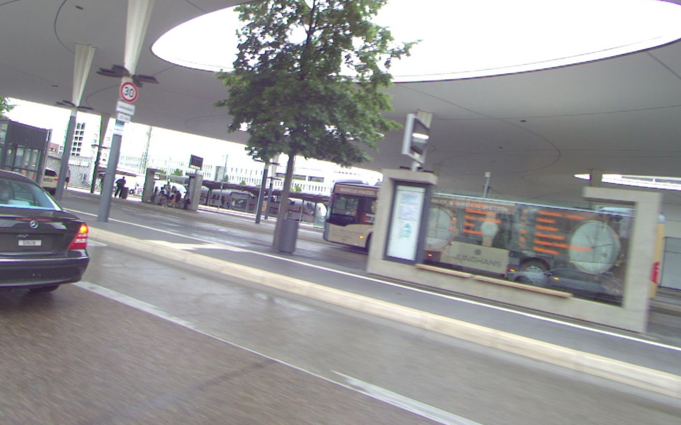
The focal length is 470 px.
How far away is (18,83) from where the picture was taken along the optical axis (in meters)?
31.3

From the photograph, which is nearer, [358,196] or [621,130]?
[358,196]

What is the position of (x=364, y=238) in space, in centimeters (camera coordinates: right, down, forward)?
(99, 104, 1994)

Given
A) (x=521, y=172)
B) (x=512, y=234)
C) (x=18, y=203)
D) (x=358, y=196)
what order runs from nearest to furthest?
(x=18, y=203), (x=512, y=234), (x=358, y=196), (x=521, y=172)

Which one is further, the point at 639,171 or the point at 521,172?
the point at 521,172

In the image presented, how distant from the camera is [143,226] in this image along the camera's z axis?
14831mm

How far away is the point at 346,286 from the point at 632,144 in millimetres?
20901

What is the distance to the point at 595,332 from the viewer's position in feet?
27.5

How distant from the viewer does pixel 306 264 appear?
1158 cm

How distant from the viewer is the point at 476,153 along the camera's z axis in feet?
103

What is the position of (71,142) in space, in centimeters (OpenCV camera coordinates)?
(-1227, -306, 2068)

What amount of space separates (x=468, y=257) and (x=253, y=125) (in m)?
9.30

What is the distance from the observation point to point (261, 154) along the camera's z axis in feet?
42.6

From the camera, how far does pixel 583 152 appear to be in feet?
88.3

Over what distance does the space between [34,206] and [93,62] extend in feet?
71.8

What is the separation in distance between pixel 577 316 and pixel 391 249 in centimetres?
413

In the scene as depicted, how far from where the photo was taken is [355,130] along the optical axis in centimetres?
1326

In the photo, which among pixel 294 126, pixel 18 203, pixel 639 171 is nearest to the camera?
pixel 18 203

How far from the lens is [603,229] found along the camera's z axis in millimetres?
15981

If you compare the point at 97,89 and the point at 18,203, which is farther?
the point at 97,89

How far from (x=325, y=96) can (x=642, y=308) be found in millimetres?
8969

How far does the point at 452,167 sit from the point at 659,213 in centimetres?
2987

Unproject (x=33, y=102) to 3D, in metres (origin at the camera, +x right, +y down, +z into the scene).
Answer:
(-26.43, -9.10, 38.64)
